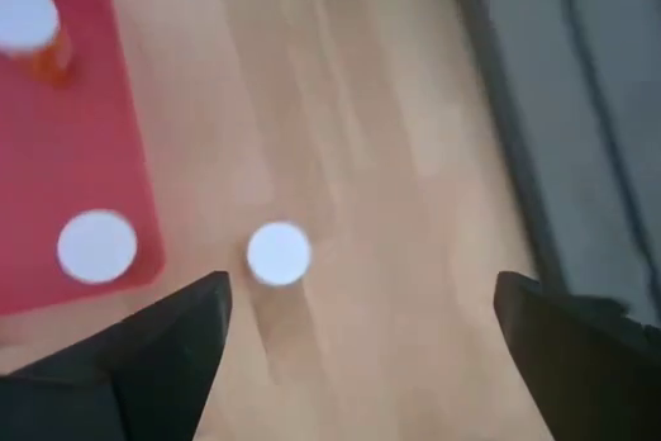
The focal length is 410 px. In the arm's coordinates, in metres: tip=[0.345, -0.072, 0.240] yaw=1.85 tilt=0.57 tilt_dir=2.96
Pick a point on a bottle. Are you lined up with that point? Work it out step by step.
Bottle: at (19, 27)
Spot straight below the gripper: (247, 289)
Offset right in the picture ≈ -0.156 m
Offset up in the picture ≈ 0.161 m
Picture right, in the arm's axes = (cos(yaw), sin(yaw)) = (cos(1.85), sin(1.85)) = (-0.276, 0.961)
Picture up, in the arm's axes = (-sin(yaw), cos(yaw)) = (-0.961, -0.276)
Move = offset right * picture right + offset up * picture up = -0.156 * (-0.276, 0.961) + 0.161 * (-0.961, -0.276) = (-0.112, -0.194) m
New position = tip + move = (0.345, -0.072) + (-0.112, -0.194) = (0.233, -0.266) m
Distance to move = sqrt((-0.112)^2 + (-0.194)^2) = 0.224 m
Lined up (within 0.02 m)? 0.224 >= 0.02, so no
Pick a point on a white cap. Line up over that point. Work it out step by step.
White cap: at (98, 235)
Spot straight below the gripper: (247, 289)
Offset right in the picture ≈ -0.103 m
Offset up in the picture ≈ 0.035 m
Picture right, in the arm's axes = (cos(yaw), sin(yaw)) = (cos(1.85), sin(1.85)) = (-0.276, 0.961)
Picture up, in the arm's axes = (-sin(yaw), cos(yaw)) = (-0.961, -0.276)
Move = offset right * picture right + offset up * picture up = -0.103 * (-0.276, 0.961) + 0.035 * (-0.961, -0.276) = (-0.005, -0.109) m
New position = tip + move = (0.345, -0.072) + (-0.005, -0.109) = (0.340, -0.181) m
Distance to move = sqrt((-0.005)^2 + (-0.109)^2) = 0.109 m
Lined up before moving (within 0.02 m)? 0.109 >= 0.02, so no
